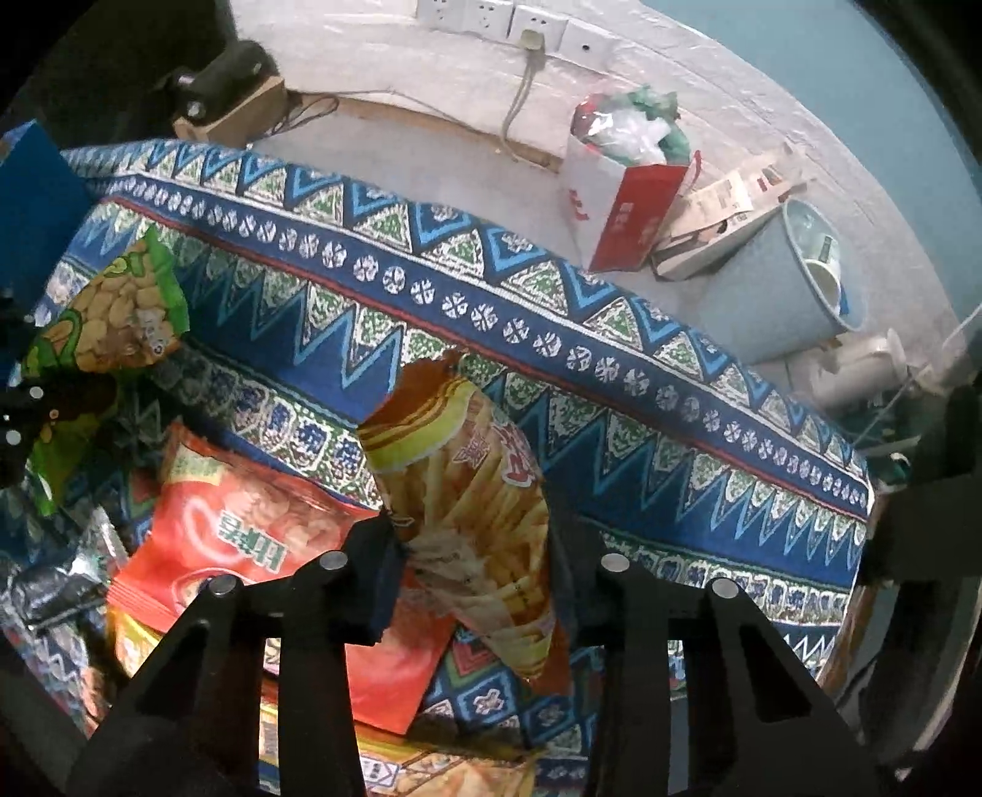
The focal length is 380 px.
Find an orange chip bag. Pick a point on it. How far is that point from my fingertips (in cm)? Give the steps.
Where the fingertips would meet: at (479, 500), depth ~ 12.9 cm
Orange chip bag: at (458, 477), depth ~ 9.0 cm
Forward = object depth - fingertip depth = 9.0 - 12.9 = -3.9 cm
Right of the fingertips ~ -0.5 cm
Down from the fingertips ~ -1.7 cm
Distance = sqrt(forward**2 + right**2 + down**2) = sqrt((-3.9)**2 + (-0.5)**2 + (-1.7)**2) = 4.3 cm
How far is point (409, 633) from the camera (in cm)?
11.6
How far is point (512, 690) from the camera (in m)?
0.136
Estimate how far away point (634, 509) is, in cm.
15.2
